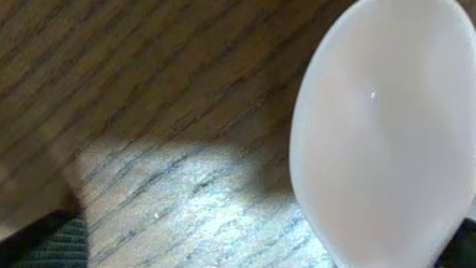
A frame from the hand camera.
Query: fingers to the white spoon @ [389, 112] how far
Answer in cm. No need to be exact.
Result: 4 cm from the fingertips.
